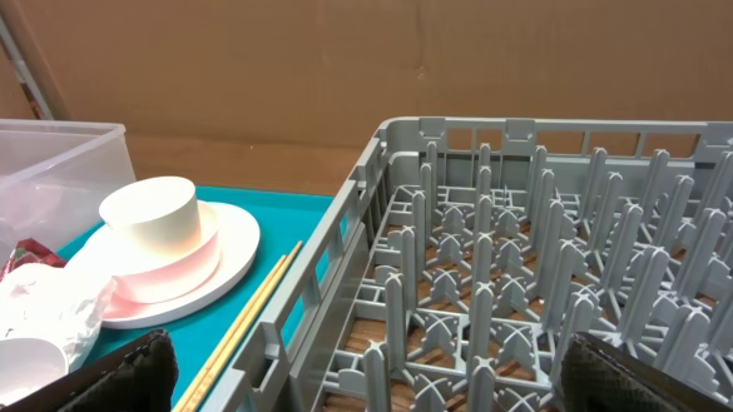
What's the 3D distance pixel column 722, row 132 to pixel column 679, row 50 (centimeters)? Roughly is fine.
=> 15 cm
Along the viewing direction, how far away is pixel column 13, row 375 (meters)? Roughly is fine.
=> 0.28 m
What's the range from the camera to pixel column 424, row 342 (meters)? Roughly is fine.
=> 0.29 m
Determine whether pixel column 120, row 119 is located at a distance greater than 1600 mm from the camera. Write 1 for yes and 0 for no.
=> 0
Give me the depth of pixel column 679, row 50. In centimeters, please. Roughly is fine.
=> 47 cm
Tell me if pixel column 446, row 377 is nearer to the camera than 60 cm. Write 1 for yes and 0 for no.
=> 1
